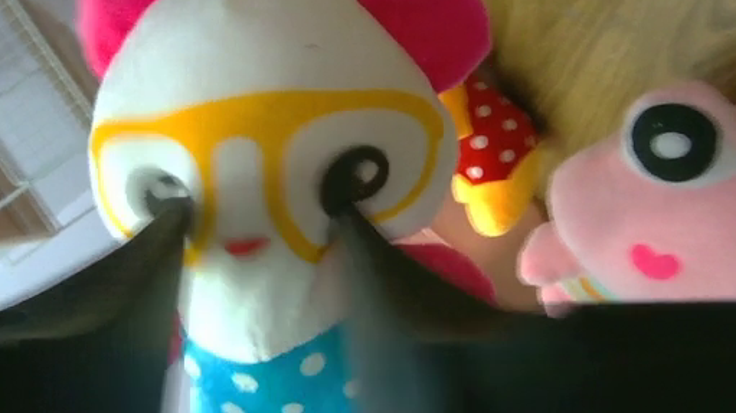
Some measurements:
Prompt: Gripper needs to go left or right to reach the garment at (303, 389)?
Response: The garment at (303, 389)? right.

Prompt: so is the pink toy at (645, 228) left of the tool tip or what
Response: Nope

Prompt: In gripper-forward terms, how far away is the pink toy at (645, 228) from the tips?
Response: 25 mm ahead.

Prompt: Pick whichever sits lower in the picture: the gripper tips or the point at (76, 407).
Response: The point at (76, 407) is lower in the picture.

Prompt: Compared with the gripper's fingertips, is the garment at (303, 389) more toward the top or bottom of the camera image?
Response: The garment at (303, 389) is closer to the bottom edge than the gripper's fingertips.

